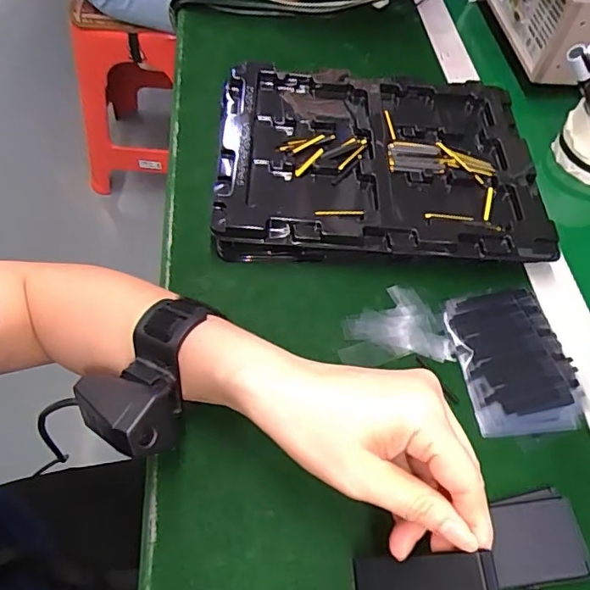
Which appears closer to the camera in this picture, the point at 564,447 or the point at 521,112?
the point at 564,447

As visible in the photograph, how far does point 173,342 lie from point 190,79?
0.34 metres

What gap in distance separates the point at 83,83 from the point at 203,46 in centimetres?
75.5

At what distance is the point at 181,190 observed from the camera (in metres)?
0.44

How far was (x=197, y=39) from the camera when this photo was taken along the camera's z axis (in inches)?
21.93

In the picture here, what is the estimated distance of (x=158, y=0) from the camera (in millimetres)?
957

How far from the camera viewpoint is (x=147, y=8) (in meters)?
0.98

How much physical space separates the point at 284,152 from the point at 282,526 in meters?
0.29

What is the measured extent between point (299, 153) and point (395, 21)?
28.7 centimetres

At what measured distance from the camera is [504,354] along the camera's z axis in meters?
0.37

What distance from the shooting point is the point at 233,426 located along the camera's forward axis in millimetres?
323

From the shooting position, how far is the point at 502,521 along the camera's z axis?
0.31 meters

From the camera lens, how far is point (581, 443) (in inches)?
13.70

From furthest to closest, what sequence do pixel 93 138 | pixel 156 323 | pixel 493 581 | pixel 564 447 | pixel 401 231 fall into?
pixel 93 138 > pixel 401 231 > pixel 564 447 > pixel 156 323 > pixel 493 581

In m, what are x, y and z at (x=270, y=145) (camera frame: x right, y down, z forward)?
(-0.021, -0.129, 0.439)

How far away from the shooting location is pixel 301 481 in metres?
0.32

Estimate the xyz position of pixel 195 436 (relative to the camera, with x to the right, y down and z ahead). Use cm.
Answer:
(-6.2, 8.9, 31.8)

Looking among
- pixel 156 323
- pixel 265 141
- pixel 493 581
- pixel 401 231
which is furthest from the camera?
pixel 265 141

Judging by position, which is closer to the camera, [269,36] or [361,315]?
[361,315]

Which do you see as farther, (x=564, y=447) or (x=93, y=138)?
(x=93, y=138)

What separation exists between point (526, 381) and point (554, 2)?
403 millimetres

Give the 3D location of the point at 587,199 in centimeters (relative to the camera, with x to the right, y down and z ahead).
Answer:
(29.6, -9.6, 51.4)

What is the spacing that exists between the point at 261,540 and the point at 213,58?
45.5 cm
